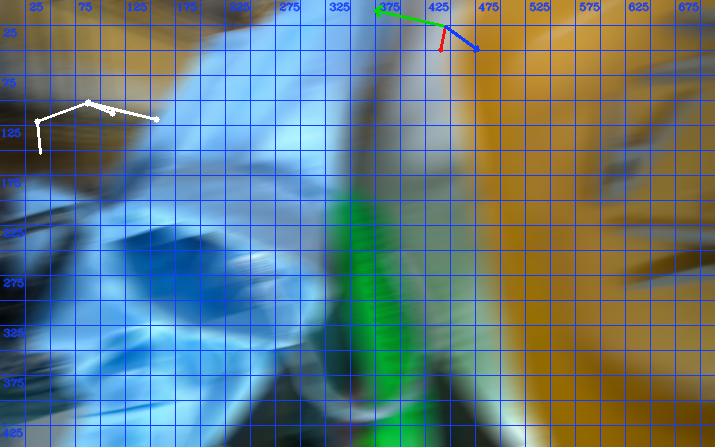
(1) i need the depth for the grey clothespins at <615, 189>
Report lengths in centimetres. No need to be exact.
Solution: About 13 cm
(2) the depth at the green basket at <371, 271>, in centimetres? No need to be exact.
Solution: About 13 cm
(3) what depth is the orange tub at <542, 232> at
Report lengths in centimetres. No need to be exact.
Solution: About 15 cm
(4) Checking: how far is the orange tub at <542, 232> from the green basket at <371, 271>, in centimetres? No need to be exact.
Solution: About 11 cm
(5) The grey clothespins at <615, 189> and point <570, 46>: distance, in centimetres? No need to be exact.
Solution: About 9 cm
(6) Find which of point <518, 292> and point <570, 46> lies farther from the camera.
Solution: Point <570, 46>
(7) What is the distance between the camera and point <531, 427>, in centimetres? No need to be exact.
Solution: About 10 cm
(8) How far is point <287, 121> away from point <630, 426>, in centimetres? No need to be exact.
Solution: About 23 cm
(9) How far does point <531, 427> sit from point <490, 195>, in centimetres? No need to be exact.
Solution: About 9 cm
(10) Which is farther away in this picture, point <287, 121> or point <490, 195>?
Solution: Point <287, 121>
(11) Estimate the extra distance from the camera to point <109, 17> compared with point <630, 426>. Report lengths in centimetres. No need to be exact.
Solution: About 8 cm
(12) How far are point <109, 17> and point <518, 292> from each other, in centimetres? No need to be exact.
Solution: About 34 cm
